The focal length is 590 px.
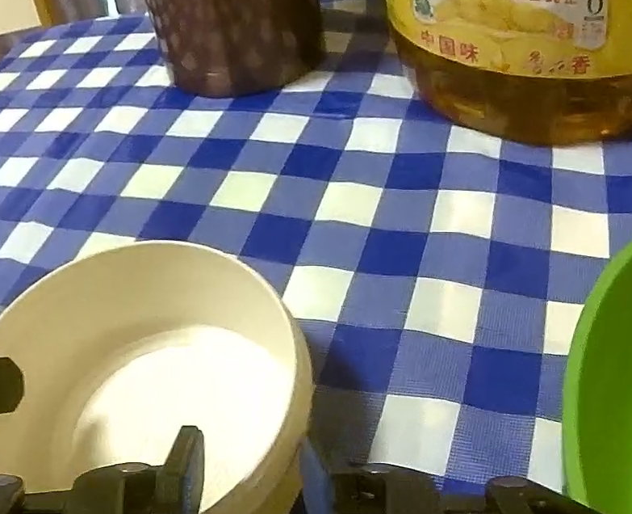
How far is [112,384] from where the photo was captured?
0.640 feet

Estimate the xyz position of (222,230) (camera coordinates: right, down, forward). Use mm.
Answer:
(-44, -13, 287)

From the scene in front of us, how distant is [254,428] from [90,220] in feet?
0.598

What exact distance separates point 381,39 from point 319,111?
3.83 inches

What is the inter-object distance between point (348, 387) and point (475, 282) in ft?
0.231

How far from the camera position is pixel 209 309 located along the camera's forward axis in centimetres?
19.4

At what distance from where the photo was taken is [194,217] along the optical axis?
0.297m

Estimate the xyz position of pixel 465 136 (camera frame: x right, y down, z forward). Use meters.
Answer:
(0.080, -0.064, 0.311)

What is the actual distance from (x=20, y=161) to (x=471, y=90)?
280 mm

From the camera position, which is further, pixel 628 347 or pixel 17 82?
pixel 17 82

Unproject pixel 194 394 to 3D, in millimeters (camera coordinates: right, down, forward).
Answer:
(-38, 44, 186)

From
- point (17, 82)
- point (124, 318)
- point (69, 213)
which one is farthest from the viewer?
point (17, 82)

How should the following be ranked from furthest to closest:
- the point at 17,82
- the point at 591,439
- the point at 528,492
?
the point at 17,82 → the point at 591,439 → the point at 528,492

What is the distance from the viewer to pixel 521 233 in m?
0.259

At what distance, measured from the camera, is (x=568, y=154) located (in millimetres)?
291

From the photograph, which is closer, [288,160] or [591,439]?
[591,439]

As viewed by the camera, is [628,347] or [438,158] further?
[438,158]

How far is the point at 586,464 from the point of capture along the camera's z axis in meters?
0.118

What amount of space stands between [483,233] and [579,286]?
0.163 feet

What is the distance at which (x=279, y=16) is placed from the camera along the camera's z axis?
0.350 m

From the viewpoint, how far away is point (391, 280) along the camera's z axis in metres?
0.252

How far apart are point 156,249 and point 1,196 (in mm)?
209

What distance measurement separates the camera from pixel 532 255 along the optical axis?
25.0cm
